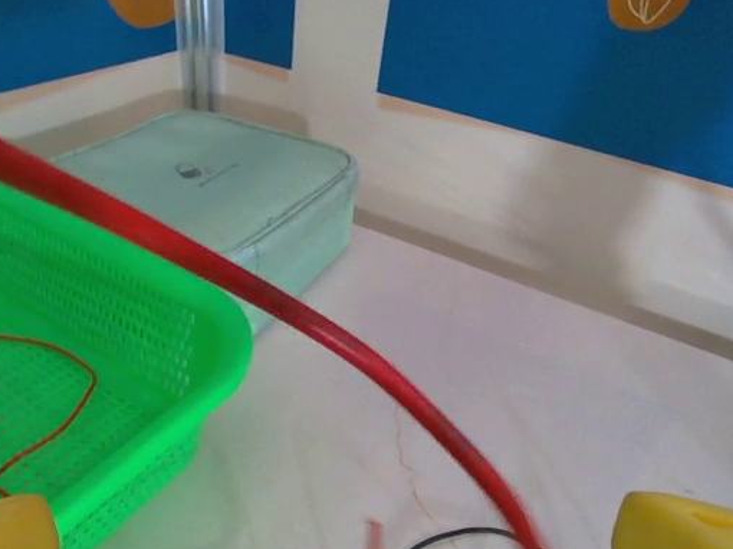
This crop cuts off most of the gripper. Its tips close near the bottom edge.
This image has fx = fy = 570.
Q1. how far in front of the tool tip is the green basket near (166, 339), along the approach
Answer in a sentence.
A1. That'd be 10.3 inches.

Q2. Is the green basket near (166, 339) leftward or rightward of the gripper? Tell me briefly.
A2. Left, judging by the image.

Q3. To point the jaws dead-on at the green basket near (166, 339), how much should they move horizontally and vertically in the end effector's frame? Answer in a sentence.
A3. Shift 4.3 inches left and 4.2 inches down.

